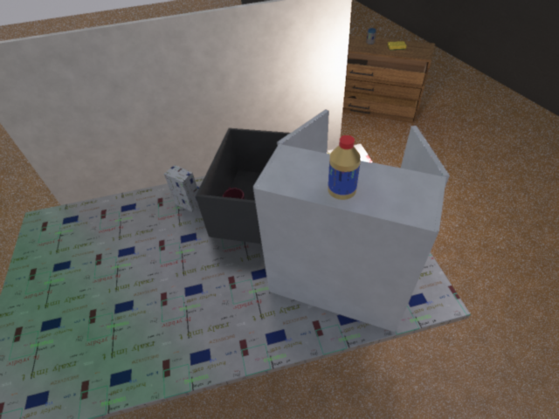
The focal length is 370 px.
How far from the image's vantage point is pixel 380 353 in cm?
165.0

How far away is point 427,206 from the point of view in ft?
2.568

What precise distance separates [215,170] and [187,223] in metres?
0.248

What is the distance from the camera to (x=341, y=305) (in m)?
1.093

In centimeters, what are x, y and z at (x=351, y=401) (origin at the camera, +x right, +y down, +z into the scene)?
(29.9, 80.0, 152.4)

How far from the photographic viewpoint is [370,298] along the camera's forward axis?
1.008 metres

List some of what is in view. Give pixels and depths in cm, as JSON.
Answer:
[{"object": "box", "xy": [182, 187], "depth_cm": 136.0}, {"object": "bottle", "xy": [343, 169], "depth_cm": 74.4}]

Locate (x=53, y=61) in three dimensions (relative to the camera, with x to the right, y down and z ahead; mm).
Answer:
(-849, -557, 1380)

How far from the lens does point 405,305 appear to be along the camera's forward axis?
0.976 meters

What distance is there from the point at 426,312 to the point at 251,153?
2.892 feet

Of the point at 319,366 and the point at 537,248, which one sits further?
the point at 537,248

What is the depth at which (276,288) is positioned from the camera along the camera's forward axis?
1170 mm

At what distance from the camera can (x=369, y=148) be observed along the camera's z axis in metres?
2.604

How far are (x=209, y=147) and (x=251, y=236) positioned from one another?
0.702 meters

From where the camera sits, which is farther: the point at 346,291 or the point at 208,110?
the point at 208,110

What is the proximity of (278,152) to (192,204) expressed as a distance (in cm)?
62.4

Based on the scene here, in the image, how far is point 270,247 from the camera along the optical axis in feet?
3.305
